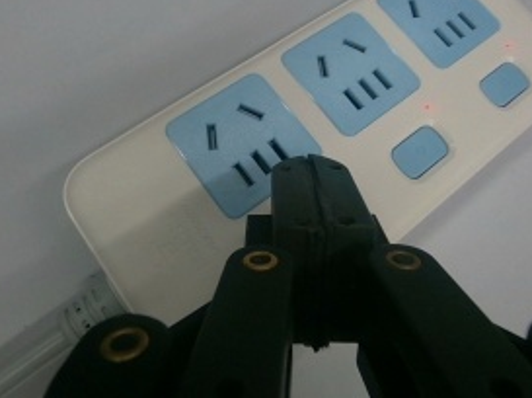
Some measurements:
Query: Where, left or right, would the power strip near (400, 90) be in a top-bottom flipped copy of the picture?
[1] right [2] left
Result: [1] right
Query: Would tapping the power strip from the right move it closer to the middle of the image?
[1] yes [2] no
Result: [1] yes
